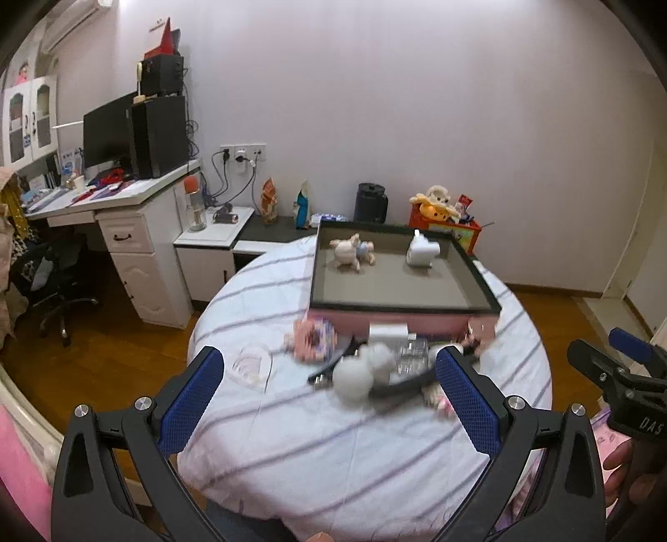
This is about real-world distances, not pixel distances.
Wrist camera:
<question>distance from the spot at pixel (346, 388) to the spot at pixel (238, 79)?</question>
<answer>52.0 in</answer>
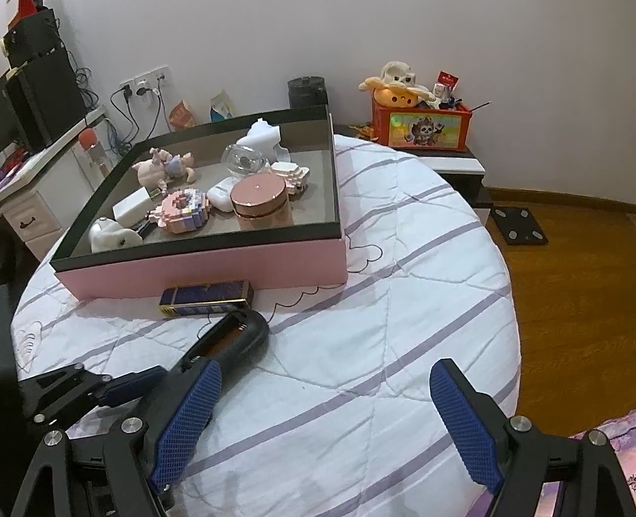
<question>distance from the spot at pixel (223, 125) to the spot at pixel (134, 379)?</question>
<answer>12.6 in</answer>
